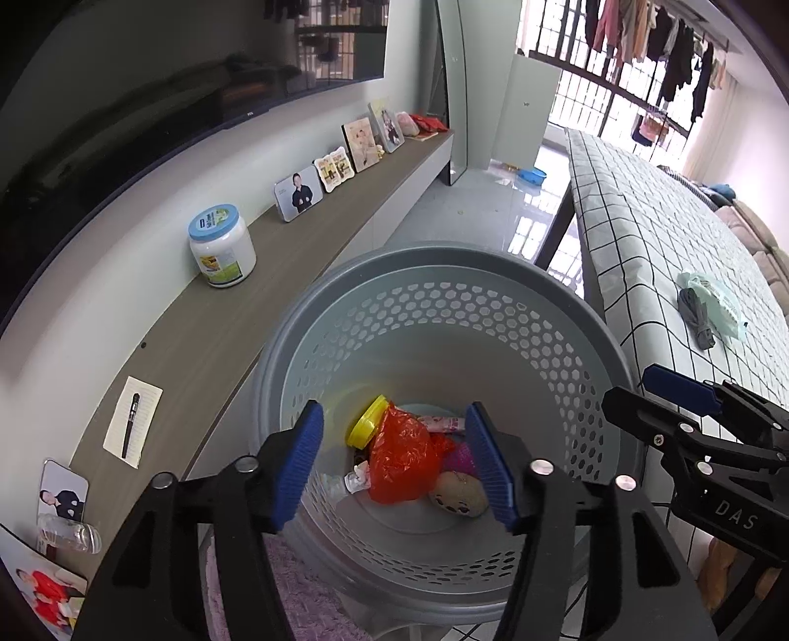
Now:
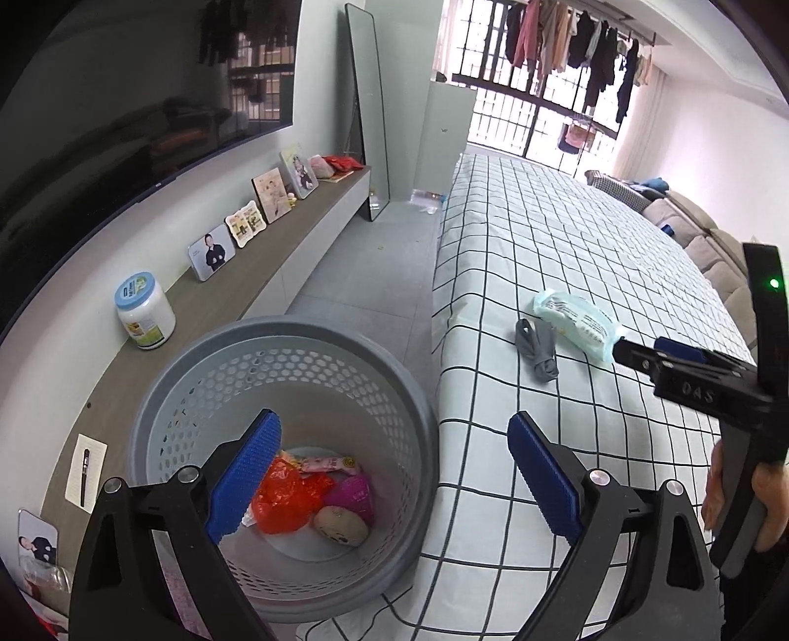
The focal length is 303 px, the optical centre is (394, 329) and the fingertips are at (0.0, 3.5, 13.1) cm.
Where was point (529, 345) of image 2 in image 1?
[692, 313]
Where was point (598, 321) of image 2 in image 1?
[733, 304]
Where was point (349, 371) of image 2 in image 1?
[516, 309]
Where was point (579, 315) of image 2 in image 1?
[720, 295]
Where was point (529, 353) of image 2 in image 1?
[692, 321]
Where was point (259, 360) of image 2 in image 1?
[408, 295]
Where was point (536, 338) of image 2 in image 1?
[698, 308]
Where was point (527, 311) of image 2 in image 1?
[680, 284]
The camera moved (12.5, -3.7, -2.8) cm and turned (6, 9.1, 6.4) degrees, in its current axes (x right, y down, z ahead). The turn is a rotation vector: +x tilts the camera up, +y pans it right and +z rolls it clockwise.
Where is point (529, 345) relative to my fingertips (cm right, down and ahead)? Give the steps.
Match in image 1: (692, 313)
Lens distortion: too large to triangulate
Depth ~ 24.7 cm
Right of the camera ~ 11.9 cm
Down from the camera ~ 1.4 cm
From the fingertips = (right, down, depth) - fingertips = (11.9, 1.4, 24.7) - (0.0, 3.5, 13.1) = (11.9, -2.1, 11.6) cm
Between the fingers? no
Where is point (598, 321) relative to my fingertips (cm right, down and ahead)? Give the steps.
Match in image 1: (733, 304)
Lens distortion: too large to triangulate
Depth ~ 24.4 cm
Right of the camera ~ 19.8 cm
Down from the camera ~ -0.8 cm
From the fingertips = (right, down, depth) - fingertips = (19.8, -0.8, 24.4) - (0.0, 3.5, 13.1) = (19.8, -4.3, 11.3) cm
Between the fingers? no
